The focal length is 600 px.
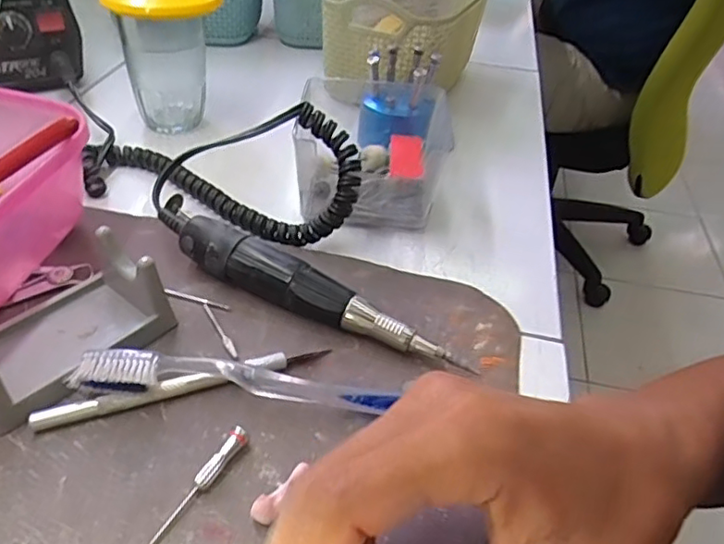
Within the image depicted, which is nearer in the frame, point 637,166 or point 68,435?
point 68,435

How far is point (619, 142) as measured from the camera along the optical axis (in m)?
1.303

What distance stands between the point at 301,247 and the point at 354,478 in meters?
0.227

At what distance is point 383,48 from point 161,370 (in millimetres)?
327

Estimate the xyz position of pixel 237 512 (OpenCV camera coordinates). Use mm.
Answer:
(-49, 95, 230)

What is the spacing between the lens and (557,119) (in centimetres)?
130.2

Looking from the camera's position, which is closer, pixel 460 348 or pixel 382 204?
pixel 460 348

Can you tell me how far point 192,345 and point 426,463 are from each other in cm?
17.5

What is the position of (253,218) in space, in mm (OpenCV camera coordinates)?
(-68, -33, 373)

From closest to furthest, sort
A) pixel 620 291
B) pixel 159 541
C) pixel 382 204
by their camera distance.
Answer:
pixel 159 541 < pixel 382 204 < pixel 620 291

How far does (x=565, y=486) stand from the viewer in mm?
166

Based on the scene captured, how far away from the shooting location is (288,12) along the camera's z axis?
61.9 centimetres

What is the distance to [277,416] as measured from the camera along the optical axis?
0.268m

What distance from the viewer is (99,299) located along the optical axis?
306 mm

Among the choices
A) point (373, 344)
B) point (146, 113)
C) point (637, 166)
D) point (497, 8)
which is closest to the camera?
point (373, 344)

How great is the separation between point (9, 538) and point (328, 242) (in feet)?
0.743

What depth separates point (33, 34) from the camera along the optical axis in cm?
48.2

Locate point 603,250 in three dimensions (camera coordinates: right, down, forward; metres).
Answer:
(0.644, -0.057, 1.671)

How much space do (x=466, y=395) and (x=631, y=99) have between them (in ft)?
4.177

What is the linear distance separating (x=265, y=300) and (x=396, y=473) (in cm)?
18.6

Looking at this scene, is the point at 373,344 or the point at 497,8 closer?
the point at 373,344

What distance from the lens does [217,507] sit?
0.231m

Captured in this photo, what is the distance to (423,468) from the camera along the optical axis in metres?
0.154
